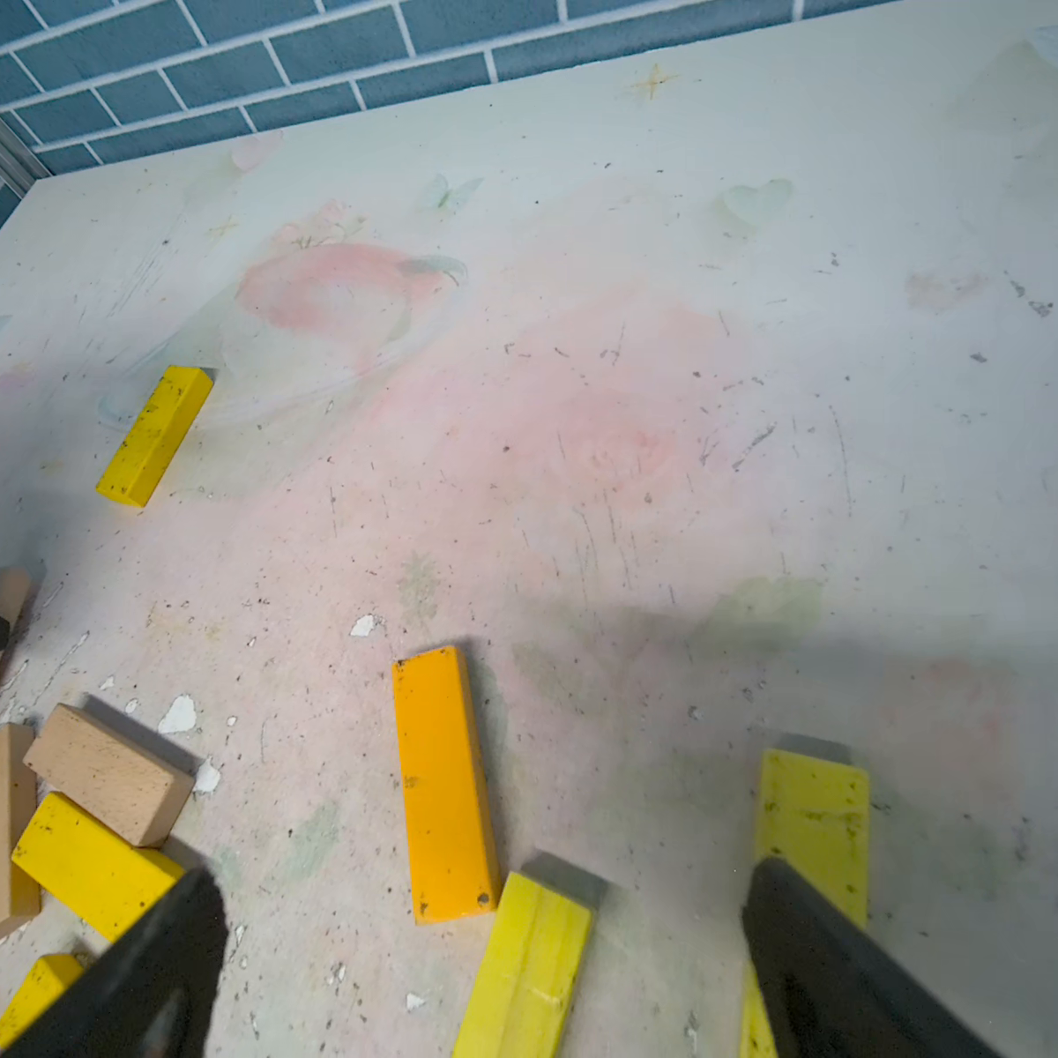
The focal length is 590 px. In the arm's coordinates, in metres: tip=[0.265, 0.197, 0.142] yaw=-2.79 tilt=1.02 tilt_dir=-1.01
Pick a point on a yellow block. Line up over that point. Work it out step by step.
Yellow block: at (532, 963)
Where the gripper would land: (593, 900)
Gap right in the image ~ -0.019 m
Gap up in the image ~ -0.017 m
Image right, in the arm's axes = (cos(yaw), sin(yaw)) = (cos(-2.79), sin(-2.79)) = (-0.939, -0.344)
Image up, in the arm's axes = (-sin(yaw), cos(yaw)) = (0.344, -0.939)
Move = gap right * image right + gap up * image up = -0.019 * (-0.939, -0.344) + (-0.017) * (0.344, -0.939) = (0.012, 0.022) m
Target = tip + move = (0.265, 0.197) + (0.012, 0.022) = (0.277, 0.219) m
Length of the move = sqrt(0.012**2 + 0.022**2) = 0.025 m
Lined up before moving (within 0.02 m)? 0.025 >= 0.02, so no
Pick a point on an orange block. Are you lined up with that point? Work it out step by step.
Orange block: at (443, 787)
Where the gripper would land: (593, 900)
Gap right in the image ~ -0.049 m
Gap up in the image ~ 0.034 m
Image right, in the arm's axes = (cos(yaw), sin(yaw)) = (cos(-2.79), sin(-2.79)) = (-0.939, -0.344)
Image up, in the arm's axes = (-sin(yaw), cos(yaw)) = (0.344, -0.939)
Move = gap right * image right + gap up * image up = -0.049 * (-0.939, -0.344) + 0.034 * (0.344, -0.939) = (0.058, -0.015) m
Target = tip + move = (0.265, 0.197) + (0.058, -0.015) = (0.323, 0.182) m
Length of the move = sqrt(0.058**2 + (-0.015)**2) = 0.060 m
Lined up (within 0.02 m)? 0.060 >= 0.02, so no
